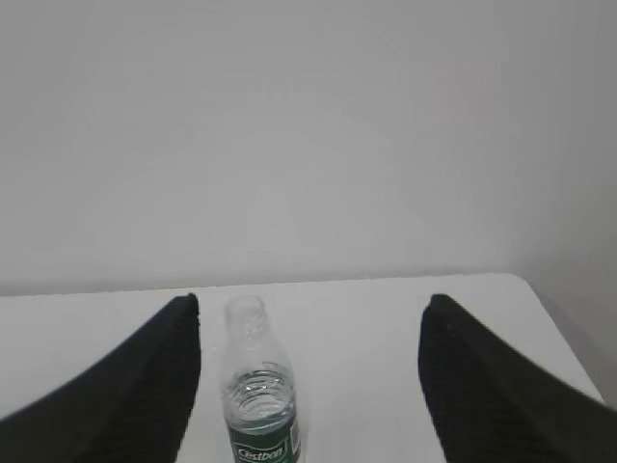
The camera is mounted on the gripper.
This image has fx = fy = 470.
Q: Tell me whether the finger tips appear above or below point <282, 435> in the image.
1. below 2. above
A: 2. above
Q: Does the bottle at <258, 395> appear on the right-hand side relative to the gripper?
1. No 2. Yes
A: 1. No
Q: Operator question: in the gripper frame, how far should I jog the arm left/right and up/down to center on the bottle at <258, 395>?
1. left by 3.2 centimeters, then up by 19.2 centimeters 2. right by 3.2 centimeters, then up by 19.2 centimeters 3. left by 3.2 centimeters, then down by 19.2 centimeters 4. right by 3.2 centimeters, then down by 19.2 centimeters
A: 3. left by 3.2 centimeters, then down by 19.2 centimeters
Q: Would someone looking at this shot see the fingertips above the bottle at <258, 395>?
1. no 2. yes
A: 2. yes
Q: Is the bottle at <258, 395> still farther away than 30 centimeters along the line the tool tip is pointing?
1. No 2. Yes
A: 1. No
